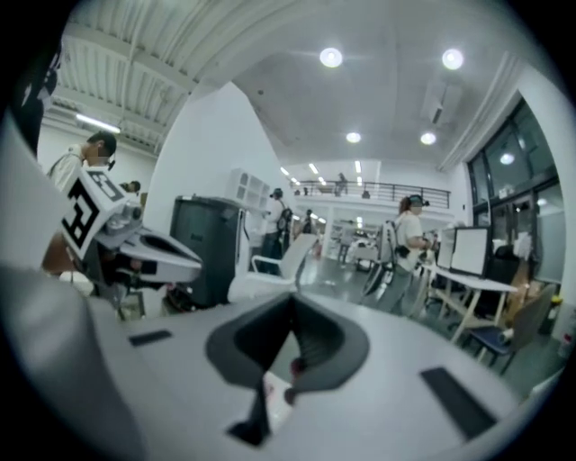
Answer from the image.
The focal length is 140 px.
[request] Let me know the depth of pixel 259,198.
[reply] 286.4 centimeters, roughly.
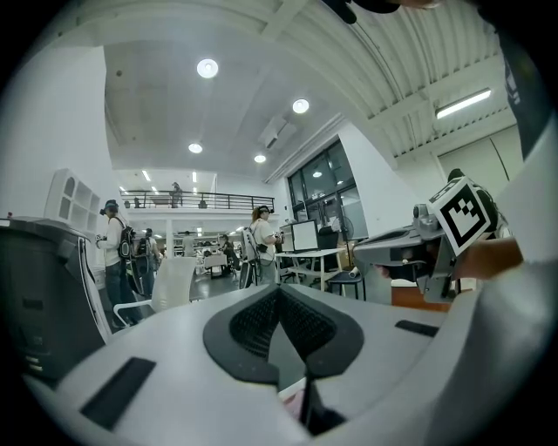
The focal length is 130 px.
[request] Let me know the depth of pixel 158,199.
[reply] 447.7 centimeters, roughly.
